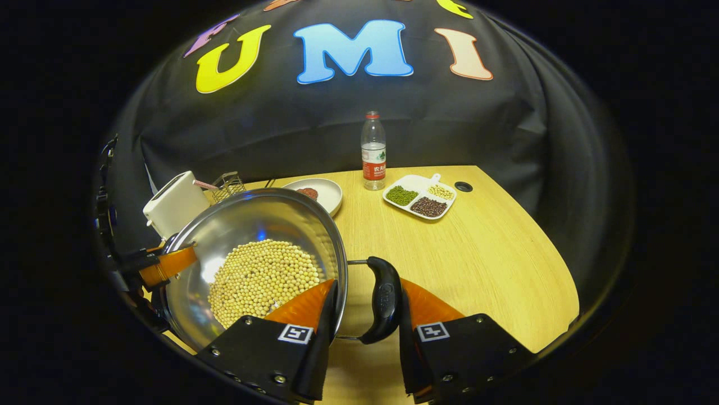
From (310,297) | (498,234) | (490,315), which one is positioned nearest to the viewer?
(310,297)

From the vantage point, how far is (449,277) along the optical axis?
246 mm

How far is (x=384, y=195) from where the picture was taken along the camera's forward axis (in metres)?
0.424

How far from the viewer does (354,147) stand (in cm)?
53.3

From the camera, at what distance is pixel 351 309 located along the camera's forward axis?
0.732 ft

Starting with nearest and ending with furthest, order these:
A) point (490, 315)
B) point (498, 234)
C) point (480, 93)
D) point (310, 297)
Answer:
1. point (310, 297)
2. point (490, 315)
3. point (498, 234)
4. point (480, 93)

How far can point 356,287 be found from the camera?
0.255m

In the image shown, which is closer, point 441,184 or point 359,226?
point 359,226

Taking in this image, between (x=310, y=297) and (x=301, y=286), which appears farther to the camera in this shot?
(x=301, y=286)

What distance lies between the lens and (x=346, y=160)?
559 millimetres

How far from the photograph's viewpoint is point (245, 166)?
0.540 m

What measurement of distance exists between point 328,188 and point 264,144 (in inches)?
11.57

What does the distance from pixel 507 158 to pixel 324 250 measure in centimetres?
72.4

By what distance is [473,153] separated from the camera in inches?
20.56

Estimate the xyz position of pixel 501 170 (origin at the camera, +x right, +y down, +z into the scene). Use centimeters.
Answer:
(55.1, -16.3, 53.2)

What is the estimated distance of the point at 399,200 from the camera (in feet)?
1.345

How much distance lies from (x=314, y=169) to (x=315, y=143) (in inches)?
3.87

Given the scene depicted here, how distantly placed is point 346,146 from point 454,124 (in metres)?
0.361

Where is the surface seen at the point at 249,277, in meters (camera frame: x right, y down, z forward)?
(-0.145, 0.104, 0.185)

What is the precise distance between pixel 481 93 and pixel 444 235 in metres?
0.541

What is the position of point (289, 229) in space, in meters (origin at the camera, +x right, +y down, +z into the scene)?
(-0.097, 0.035, 0.230)

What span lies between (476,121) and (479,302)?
1.911 ft
